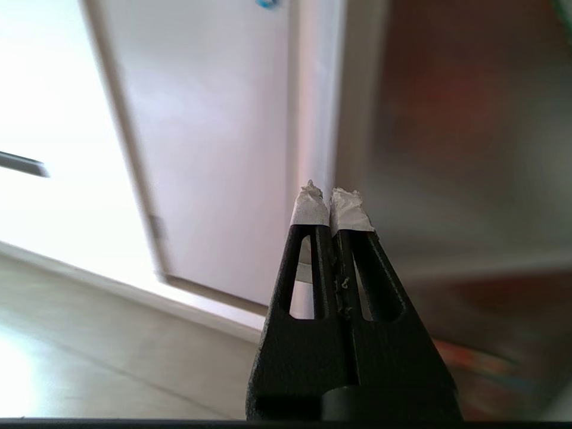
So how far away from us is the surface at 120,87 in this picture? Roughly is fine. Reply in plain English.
The surface at 120,87 sits about 4 feet away.
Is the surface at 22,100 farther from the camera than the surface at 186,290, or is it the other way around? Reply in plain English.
The surface at 186,290 is more distant.
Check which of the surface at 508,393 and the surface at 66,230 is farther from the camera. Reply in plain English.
The surface at 66,230 is farther.
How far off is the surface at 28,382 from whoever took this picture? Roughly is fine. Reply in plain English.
The camera is 5 feet from the surface at 28,382.
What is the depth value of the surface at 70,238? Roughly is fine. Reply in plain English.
The camera is 5 feet from the surface at 70,238.
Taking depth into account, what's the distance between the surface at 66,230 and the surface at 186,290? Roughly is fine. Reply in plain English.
Estimated: 2 feet.
